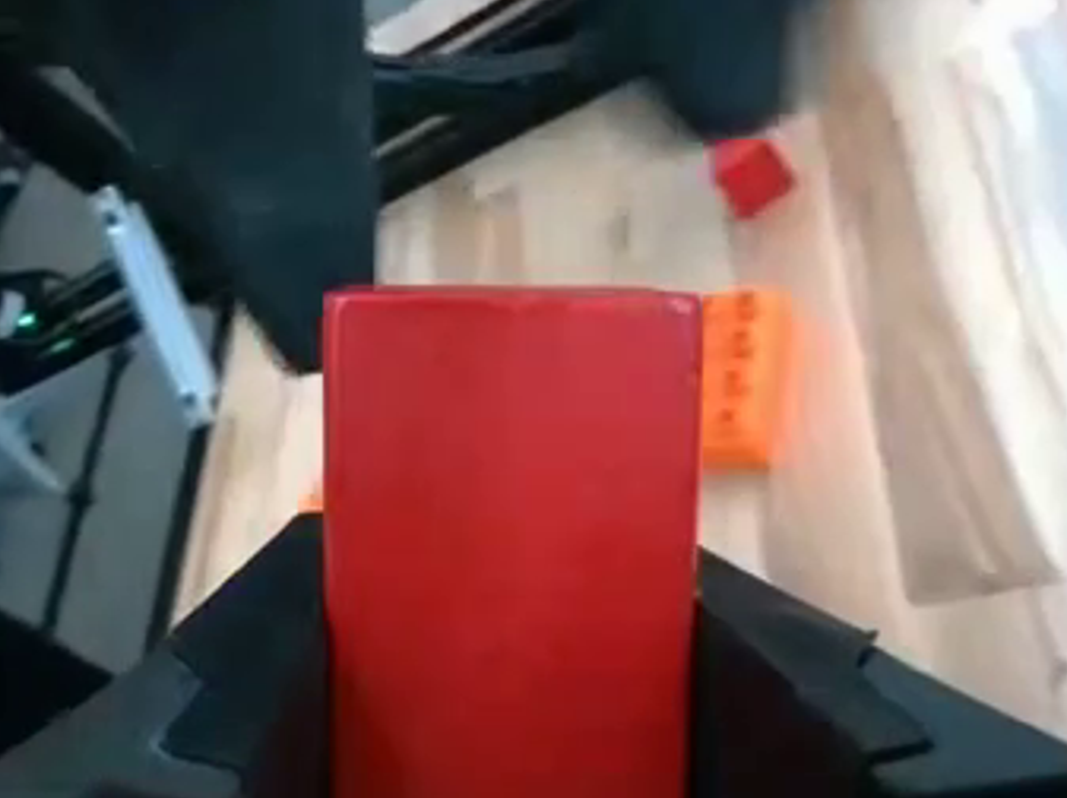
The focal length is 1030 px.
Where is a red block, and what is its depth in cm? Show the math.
Position in the image: (511, 397)
Edges: (330, 620), (691, 620)
Apparent size = 691 - 330 = 361 px
True size ≈ 2.9 cm
Depth = focal length × true size / apparent size = 1030 × 2.9 / 361 = 8.3 cm
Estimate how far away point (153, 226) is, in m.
0.638
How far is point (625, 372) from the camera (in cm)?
8.0
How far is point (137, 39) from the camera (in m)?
0.117
